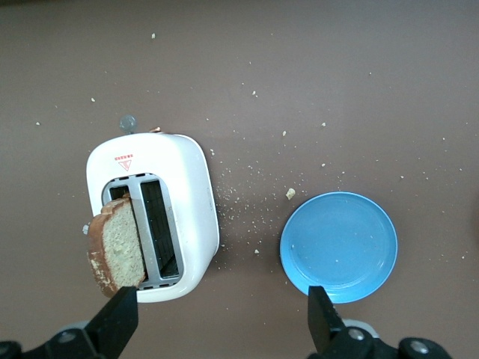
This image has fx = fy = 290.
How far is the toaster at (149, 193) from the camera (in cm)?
37.2
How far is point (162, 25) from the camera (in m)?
0.493
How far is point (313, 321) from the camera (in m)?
0.135
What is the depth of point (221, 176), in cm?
51.6
